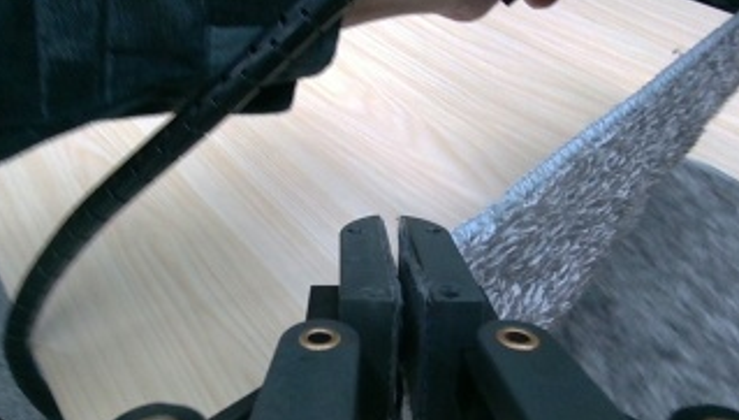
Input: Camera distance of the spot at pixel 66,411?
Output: In camera coordinates, the spot at pixel 66,411 has a depth of 20.0 centimeters.
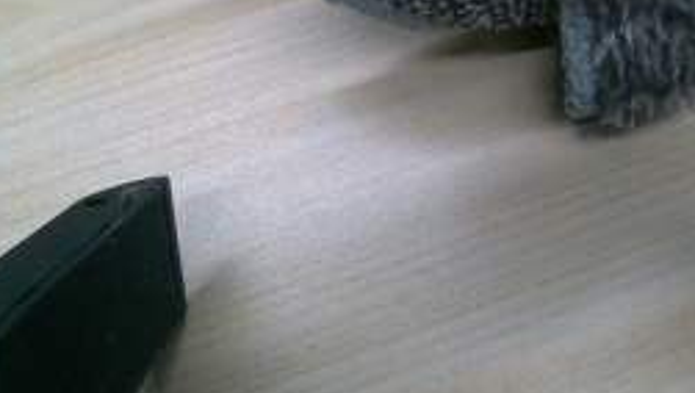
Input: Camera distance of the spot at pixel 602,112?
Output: In camera coordinates, the spot at pixel 602,112 has a depth of 9.8 centimeters.
